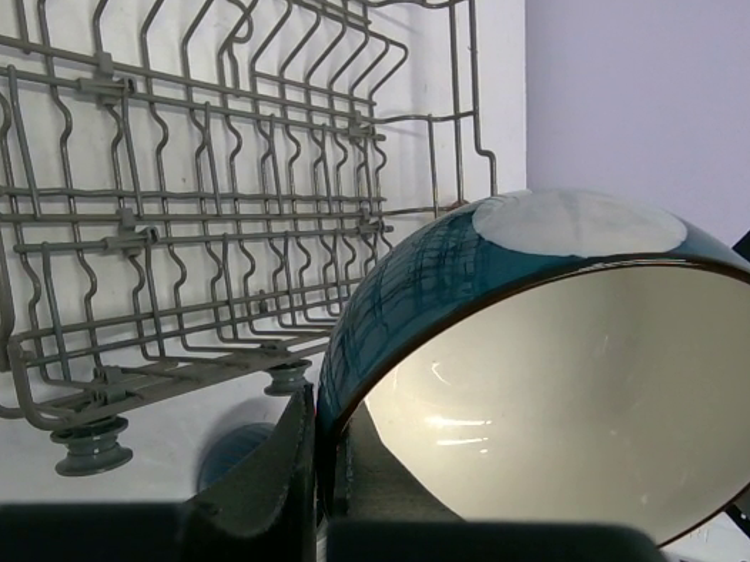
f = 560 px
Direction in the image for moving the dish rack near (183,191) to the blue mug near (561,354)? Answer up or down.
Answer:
down
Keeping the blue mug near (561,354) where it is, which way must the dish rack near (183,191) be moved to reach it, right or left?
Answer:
right
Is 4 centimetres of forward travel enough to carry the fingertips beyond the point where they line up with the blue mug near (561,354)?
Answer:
Yes
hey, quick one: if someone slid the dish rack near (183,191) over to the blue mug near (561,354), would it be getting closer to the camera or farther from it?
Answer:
closer
